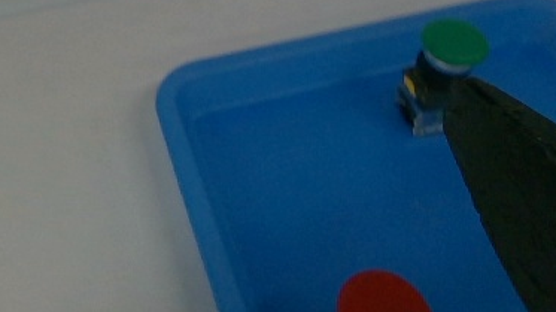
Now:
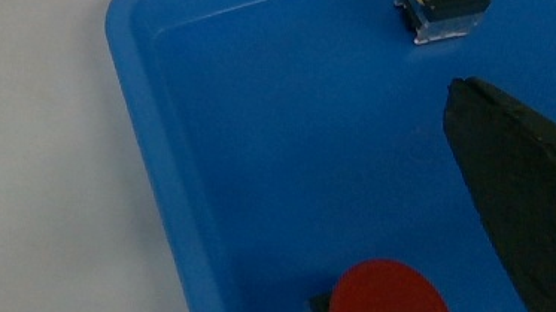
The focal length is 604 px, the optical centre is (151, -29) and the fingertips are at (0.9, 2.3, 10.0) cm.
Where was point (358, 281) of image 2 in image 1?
[357, 287]
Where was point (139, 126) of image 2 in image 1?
[183, 184]
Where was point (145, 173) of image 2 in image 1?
[188, 223]
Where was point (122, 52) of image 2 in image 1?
[170, 125]
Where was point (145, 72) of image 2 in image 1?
[189, 139]
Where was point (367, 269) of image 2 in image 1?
[364, 278]
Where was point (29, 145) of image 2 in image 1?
[86, 201]
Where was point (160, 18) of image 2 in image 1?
[199, 102]
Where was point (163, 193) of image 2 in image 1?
[203, 239]
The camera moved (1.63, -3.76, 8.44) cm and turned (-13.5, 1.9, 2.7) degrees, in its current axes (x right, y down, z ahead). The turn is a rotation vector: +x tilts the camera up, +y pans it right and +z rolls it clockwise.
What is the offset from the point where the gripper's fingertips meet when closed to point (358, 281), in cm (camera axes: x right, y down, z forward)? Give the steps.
Match in image 1: (357, 287)
Lens distortion: small
Without the rotation = (357, 287) rotated by (13.5, -1.9, -2.7) degrees = (329, 112)
Shift in y = 112 - 281 = -169 px
Pixels from centre = 112 - (-29) = 141 px
Depth = (focal length * move down - pixels from centre * move ahead) / shift = (604 * (-3.76) - 141 * 8.44) / (-169) = (-2271.04 - 1190.04) / (-169) = -3461.08 / (-169) = 20.5 cm
Right of the camera = (x - centre x) * depth / focal length = (358 - 151) * 20.5 / 604 = 7.0 cm
Down from the camera = (y - centre y) * depth / focal length = (281 - (-29)) * 20.5 / 604 = 10.5 cm
From the fingertips = (right, down, depth) - fingertips = (7.0, 10.5, 20.5) - (0.9, 2.3, 10.0) = (6.1, 8.2, 10.5) cm
Would the fingertips close on that exact spot? no
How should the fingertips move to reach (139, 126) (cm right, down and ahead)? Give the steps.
Match in image 1: (183, 184)
Lens distortion: small
Without the rotation = (183, 184) rotated by (13.5, -1.9, -2.7) degrees = (168, 32)
Shift in y = 32 - 126 = -94 px
Pixels from centre = 32 - (-29) = 61 px
Depth = (focal length * move down - pixels from centre * move ahead) / shift = (604 * (-3.76) - 61 * 8.44) / (-94) = (-2271.04 - 514.84) / (-94) = -2785.88 / (-94) = 29.6 cm
Right of the camera = (x - centre x) * depth / focal length = (139 - 151) * 29.6 / 604 = -0.6 cm
Down from the camera = (y - centre y) * depth / focal length = (126 - (-29)) * 29.6 / 604 = 7.6 cm
From the fingertips = (right, down, depth) - fingertips = (-0.6, 7.6, 29.6) - (0.9, 2.3, 10.0) = (-1.5, 5.3, 19.6) cm
Would the fingertips close on that exact spot? no
